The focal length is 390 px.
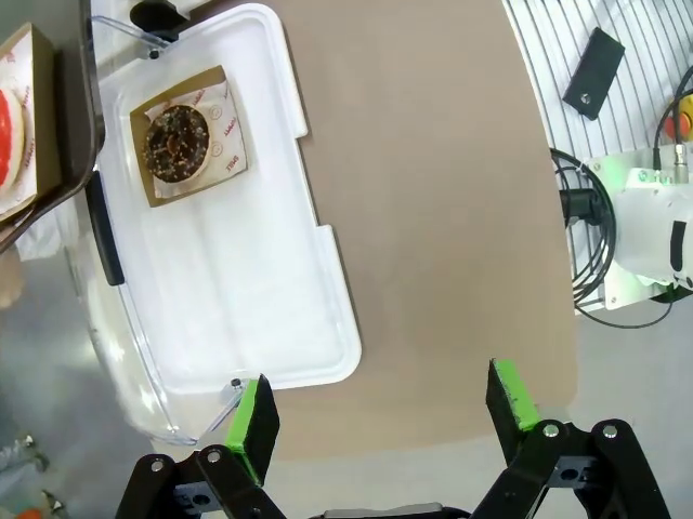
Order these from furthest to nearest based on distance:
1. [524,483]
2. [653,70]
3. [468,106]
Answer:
[653,70] > [468,106] > [524,483]

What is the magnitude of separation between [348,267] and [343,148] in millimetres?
133

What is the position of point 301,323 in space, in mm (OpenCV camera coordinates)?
(-52, 70, 455)

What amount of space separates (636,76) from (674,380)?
1.034 meters

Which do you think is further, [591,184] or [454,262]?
[591,184]

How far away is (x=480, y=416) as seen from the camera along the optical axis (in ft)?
1.499

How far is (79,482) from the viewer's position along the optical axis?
6.836 feet

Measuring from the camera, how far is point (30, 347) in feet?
6.059

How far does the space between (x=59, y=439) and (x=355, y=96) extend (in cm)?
292.5

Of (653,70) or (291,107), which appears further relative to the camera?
(653,70)

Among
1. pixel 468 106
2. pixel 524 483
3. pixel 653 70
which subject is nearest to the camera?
pixel 524 483

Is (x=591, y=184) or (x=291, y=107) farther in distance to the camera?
(x=591, y=184)

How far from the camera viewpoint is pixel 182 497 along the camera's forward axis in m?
0.092

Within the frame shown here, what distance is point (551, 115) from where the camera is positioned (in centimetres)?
49.6

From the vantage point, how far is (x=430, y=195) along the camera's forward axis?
0.413 meters

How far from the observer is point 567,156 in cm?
48.8

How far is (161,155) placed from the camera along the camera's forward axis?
41.6 cm

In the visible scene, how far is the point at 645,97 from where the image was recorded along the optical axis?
0.455m

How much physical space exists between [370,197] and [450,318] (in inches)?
6.48

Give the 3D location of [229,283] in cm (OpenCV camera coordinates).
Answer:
(-14.2, 2.3, 46.4)

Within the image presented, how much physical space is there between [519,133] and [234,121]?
0.317m

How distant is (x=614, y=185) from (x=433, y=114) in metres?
0.320

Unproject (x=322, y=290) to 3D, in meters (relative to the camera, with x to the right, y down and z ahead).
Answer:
(-0.026, 0.029, 0.443)
